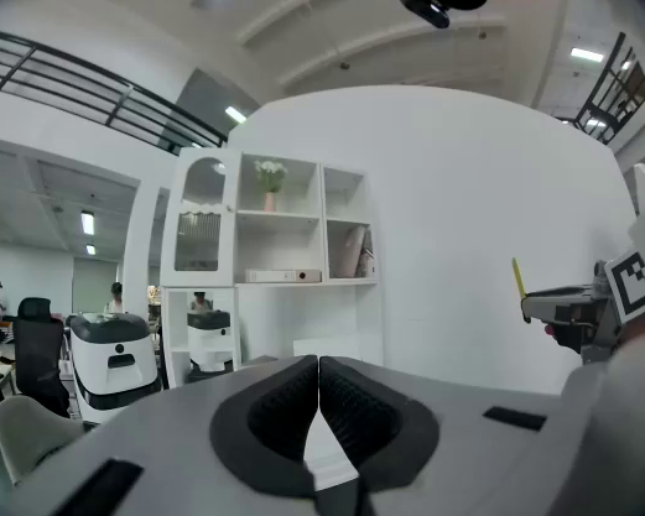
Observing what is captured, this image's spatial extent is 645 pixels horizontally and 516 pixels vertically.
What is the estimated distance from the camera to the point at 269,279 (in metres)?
0.749

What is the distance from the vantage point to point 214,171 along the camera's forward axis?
72.8 centimetres

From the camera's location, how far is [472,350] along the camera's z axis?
78.4 centimetres

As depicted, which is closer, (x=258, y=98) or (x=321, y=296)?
(x=321, y=296)

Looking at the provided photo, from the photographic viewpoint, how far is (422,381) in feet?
0.232

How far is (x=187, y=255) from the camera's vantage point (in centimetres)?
64.4

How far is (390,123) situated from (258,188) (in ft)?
3.750

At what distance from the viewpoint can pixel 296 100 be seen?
71.97 inches

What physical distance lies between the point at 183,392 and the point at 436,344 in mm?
1171

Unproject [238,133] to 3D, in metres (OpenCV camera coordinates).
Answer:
(-1.210, -1.846, 2.313)

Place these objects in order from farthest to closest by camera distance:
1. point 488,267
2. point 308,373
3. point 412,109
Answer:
point 412,109
point 488,267
point 308,373

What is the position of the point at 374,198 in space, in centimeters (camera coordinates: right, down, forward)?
(35.3, -40.5, 122.5)

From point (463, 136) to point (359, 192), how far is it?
82.3 cm

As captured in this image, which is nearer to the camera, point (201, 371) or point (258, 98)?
point (201, 371)

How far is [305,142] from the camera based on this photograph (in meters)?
1.615

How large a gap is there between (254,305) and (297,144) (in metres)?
1.583

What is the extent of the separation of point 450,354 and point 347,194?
3.781ft

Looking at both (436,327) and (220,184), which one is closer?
(220,184)

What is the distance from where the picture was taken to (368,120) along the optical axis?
4.393 ft

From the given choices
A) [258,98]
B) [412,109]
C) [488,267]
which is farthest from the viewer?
[258,98]

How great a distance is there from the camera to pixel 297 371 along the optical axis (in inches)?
3.31

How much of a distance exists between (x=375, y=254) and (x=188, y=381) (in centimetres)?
108.5

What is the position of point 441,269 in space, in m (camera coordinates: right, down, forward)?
(0.665, 0.058, 0.953)
